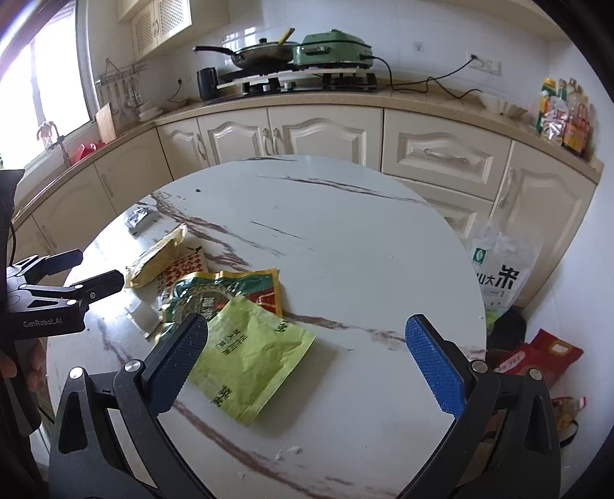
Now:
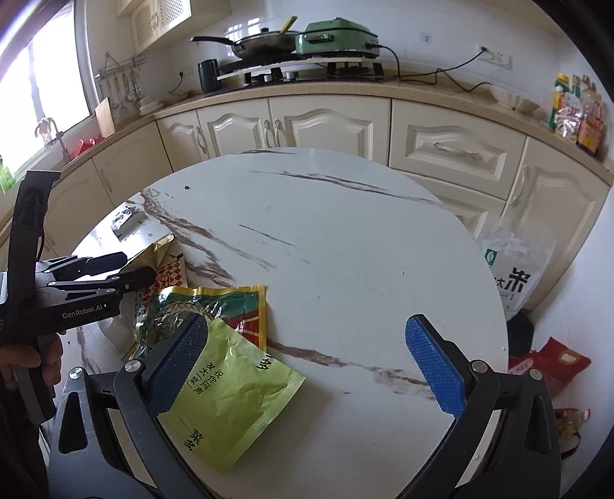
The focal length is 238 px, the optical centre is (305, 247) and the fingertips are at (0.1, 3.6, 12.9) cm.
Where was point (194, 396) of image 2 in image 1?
[222, 357]
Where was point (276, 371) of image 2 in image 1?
[292, 332]
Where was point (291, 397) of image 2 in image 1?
[305, 352]
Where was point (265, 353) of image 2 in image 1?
[282, 319]
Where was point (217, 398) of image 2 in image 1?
[243, 356]
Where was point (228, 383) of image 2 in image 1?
[252, 343]
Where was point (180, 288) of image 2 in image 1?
[202, 273]
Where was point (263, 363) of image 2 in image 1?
[280, 327]
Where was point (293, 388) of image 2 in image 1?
[306, 345]
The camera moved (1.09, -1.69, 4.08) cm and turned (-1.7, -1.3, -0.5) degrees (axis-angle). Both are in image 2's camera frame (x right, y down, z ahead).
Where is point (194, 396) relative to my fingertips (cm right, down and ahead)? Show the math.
Same point in image 1: (222, 357)
Lens distortion: too large to triangulate
Estimated depth ≈ 11.6 cm
Right of the camera ≈ -6.9 cm
Down from the camera ≈ 9.3 cm
From the fingertips = (right, down, depth) - fingertips = (-6.9, 9.3, 11.6) - (0.1, 3.6, 12.9) = (-7.0, 5.7, -1.3) cm
Would the fingertips close on that exact spot? no
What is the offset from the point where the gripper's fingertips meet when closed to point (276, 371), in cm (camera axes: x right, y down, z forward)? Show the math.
Same point in image 1: (292, 332)
Lens distortion: too large to triangulate
Estimated depth ≈ 13.1 cm
Right of the camera ≈ -1.8 cm
Down from the camera ≈ 7.6 cm
From the fingertips = (right, down, depth) - fingertips = (-1.8, 7.6, 13.1) - (0.1, 3.6, 12.9) = (-1.9, 4.0, 0.2) cm
Would the fingertips close on that exact spot? no
